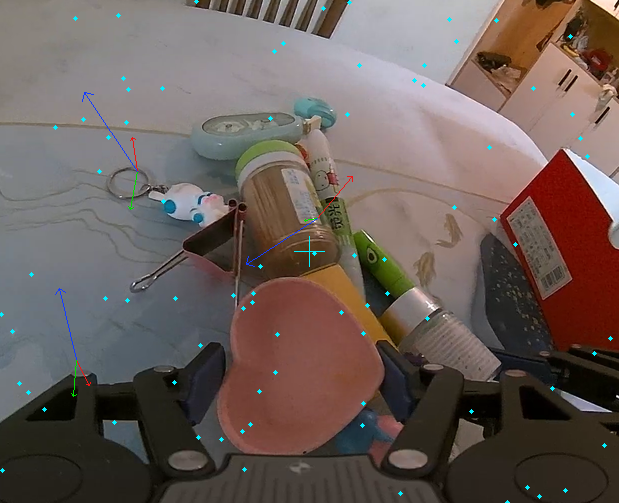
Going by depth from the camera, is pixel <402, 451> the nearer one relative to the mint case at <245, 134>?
Yes.
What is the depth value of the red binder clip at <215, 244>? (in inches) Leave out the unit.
6.5
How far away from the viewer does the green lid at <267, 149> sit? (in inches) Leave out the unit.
8.8
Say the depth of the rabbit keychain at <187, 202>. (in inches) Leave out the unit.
8.2
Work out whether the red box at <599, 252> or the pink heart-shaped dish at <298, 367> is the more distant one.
red box
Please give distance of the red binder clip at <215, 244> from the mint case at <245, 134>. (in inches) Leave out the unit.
4.6
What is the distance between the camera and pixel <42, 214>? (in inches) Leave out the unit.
7.2
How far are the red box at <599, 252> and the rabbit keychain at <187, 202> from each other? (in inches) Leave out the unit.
13.0
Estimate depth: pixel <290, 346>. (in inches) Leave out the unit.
5.6
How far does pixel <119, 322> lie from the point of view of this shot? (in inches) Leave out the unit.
6.7
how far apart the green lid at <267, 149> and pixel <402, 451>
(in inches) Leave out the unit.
7.7
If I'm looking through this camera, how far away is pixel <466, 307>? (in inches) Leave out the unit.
10.7
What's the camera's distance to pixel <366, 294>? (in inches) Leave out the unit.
9.5
